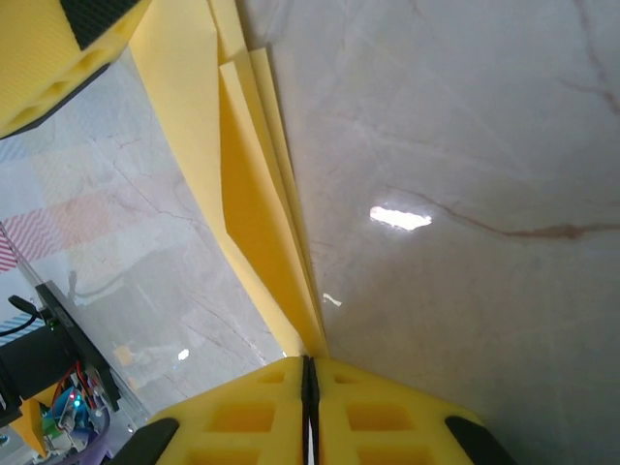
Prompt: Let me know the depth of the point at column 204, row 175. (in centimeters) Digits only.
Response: 9.2

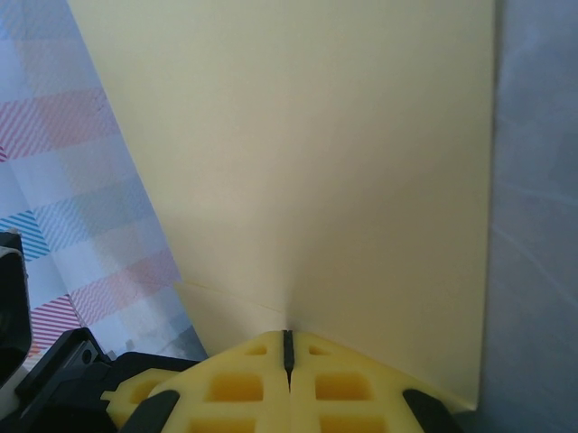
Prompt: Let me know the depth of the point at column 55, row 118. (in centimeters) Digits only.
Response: 20.8

